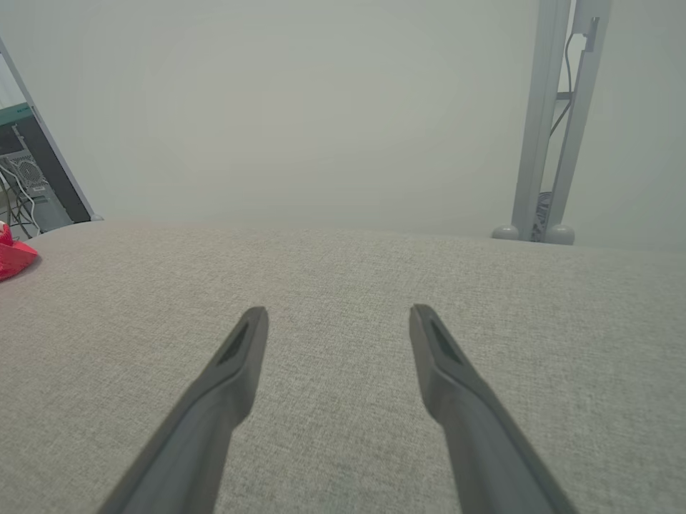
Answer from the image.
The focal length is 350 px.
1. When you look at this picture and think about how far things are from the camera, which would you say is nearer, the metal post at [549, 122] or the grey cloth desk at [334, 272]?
The grey cloth desk
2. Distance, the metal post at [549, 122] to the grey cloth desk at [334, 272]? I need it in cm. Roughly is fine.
40 cm
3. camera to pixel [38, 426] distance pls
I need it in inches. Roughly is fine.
7 in
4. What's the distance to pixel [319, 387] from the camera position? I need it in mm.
168 mm
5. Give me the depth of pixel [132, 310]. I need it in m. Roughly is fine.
0.25 m
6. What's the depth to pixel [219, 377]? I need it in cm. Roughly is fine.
8 cm
